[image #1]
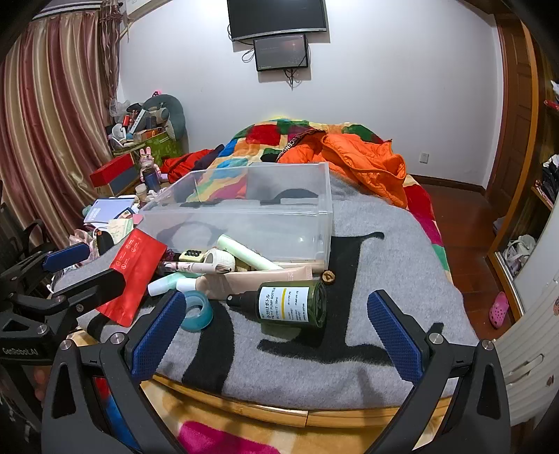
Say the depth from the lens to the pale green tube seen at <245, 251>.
9.2 inches

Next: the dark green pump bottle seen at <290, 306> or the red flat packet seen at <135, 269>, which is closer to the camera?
the dark green pump bottle

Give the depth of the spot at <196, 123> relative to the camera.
67.7 inches

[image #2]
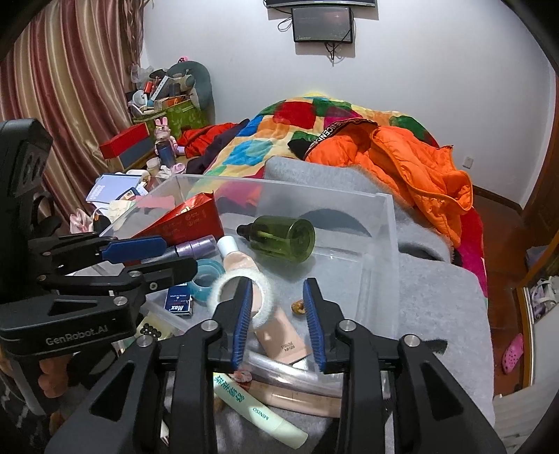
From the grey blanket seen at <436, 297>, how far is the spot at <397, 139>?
12.0 inches

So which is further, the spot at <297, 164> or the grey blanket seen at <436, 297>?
the spot at <297, 164>

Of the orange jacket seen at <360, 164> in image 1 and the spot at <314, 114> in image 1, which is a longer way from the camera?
the spot at <314, 114> in image 1

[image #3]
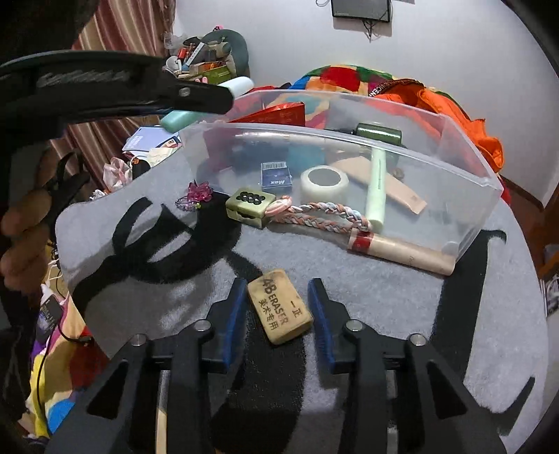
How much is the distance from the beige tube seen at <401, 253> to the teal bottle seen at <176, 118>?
6.5 inches

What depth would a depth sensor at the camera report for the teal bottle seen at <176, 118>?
4.2 inches

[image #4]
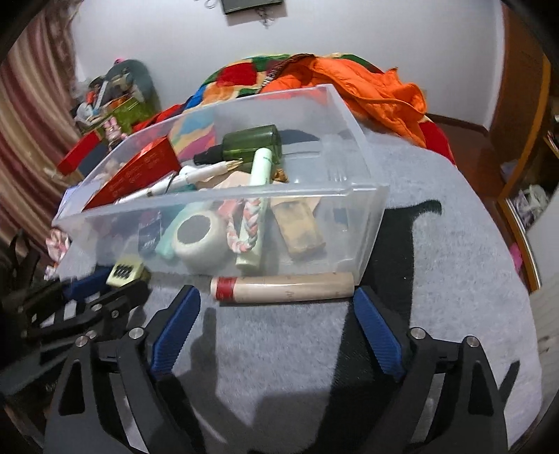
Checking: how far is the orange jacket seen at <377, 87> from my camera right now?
13.4 inches

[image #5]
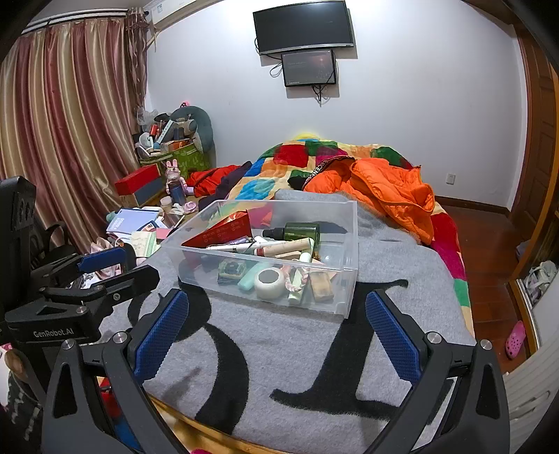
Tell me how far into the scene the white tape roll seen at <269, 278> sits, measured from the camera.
9.2 inches

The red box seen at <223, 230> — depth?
13.6 inches

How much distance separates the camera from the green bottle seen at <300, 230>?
13.1 inches

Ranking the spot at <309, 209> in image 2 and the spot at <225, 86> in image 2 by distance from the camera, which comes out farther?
the spot at <225, 86> in image 2

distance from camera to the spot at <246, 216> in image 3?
6.5 inches

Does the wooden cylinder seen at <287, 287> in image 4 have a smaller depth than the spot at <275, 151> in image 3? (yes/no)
yes

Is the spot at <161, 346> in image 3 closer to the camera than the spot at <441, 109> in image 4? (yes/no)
yes

